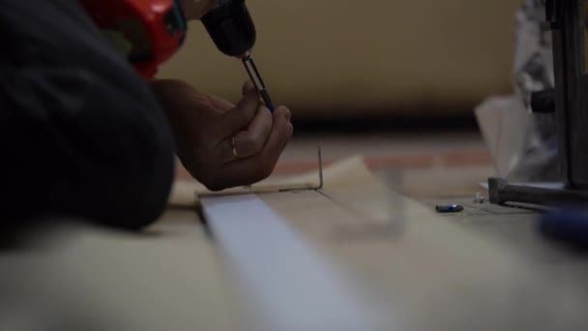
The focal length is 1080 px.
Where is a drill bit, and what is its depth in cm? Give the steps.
Location: (257, 80)
Edges: (245, 55), (273, 110)
Size in the image = √((273 − 245)² + (110 − 55)²) = 62 px
Physical size ≈ 4.9 cm
Distance from the camera = focal length × physical size ÷ size in the image = 1080 × 4.9 ÷ 62 = 85.4 cm
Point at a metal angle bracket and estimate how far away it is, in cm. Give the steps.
Location: (319, 175)
Edges: (298, 191), (322, 153)
Size in the image = √((322 − 298)² + (191 − 153)²) = 45 px
Physical size ≈ 3.7 cm
Distance from the camera = focal length × physical size ÷ size in the image = 1080 × 3.7 ÷ 45 = 88.8 cm
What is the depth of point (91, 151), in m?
0.588
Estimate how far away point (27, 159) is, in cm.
58.6
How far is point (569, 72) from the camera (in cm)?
81.3
